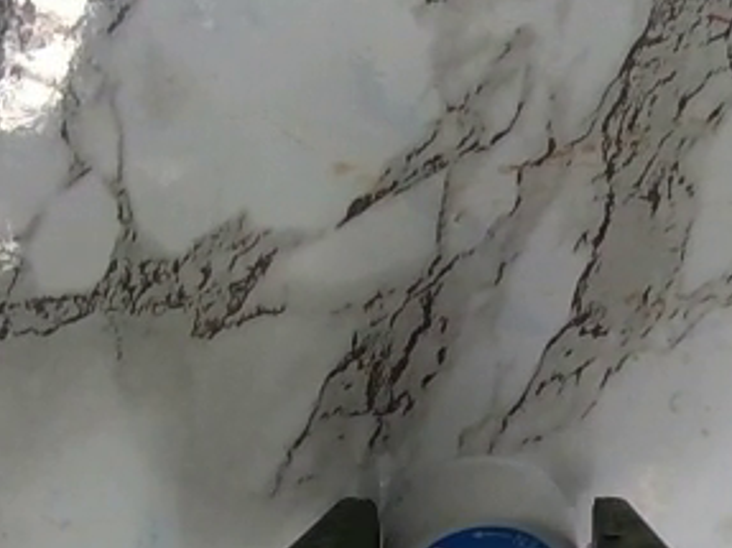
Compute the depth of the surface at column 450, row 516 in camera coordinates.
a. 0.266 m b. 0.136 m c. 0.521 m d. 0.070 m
b
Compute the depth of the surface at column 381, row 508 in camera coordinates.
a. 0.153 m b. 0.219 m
a
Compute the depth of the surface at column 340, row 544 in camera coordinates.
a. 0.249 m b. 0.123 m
b
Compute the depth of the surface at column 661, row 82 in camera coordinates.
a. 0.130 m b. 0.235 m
a
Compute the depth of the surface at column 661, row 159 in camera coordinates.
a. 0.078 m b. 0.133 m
b
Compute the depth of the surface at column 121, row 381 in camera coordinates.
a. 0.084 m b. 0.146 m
b
